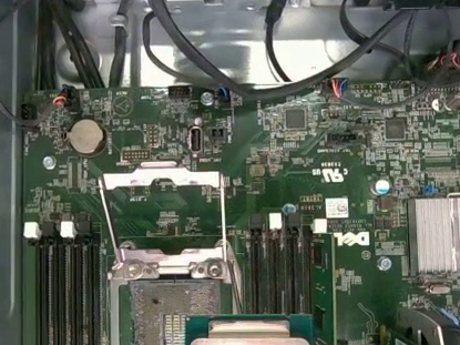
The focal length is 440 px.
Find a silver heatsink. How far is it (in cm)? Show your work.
Position in the image: (451, 230)
Opposite edges: (451, 197), (454, 272)
Span in the image = sqrt((454 - 451)^2 + (272 - 197)^2) = 75 px
Real span ≈ 4.1 cm
Distance from the camera = focal length * real span / span in the image = 440 * 4.1 / 75 = 24.1 cm
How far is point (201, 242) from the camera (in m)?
0.256
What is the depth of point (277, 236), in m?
0.249
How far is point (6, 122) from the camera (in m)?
0.248
